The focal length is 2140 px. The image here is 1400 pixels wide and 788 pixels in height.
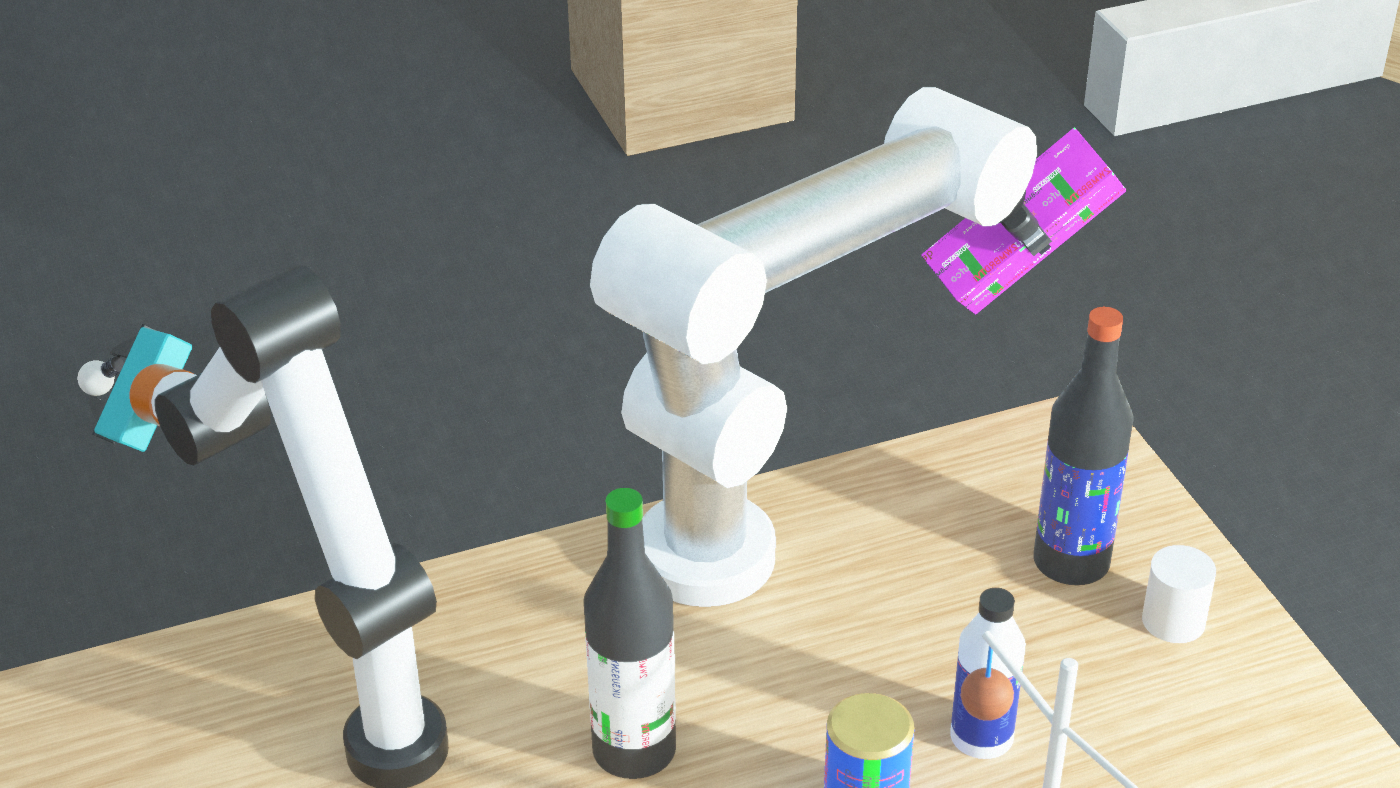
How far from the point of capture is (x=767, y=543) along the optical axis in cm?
209.0

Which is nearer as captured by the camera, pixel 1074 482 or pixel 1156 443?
pixel 1074 482

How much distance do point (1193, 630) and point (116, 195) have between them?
2509 mm

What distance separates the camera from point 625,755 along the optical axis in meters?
1.888

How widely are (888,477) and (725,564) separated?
239 mm

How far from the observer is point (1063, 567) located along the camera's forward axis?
208.0cm

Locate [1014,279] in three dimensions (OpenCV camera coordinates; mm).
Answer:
(349, -127, 2374)

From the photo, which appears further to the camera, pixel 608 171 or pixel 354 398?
pixel 608 171

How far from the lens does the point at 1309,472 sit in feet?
10.856

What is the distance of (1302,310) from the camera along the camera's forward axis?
3.626 meters

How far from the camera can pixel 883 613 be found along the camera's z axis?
206.4 centimetres

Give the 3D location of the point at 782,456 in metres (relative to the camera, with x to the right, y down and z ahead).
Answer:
(0.129, 0.098, 3.348)

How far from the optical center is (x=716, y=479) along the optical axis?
6.420 feet

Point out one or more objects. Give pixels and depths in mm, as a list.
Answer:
- bottle (1085, 462): 1991 mm
- ball (987, 694): 1719 mm

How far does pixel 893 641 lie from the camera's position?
6.676 ft

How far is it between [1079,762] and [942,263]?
0.633 m

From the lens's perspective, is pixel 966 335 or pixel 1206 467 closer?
pixel 1206 467

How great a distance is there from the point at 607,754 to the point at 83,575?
4.938 feet
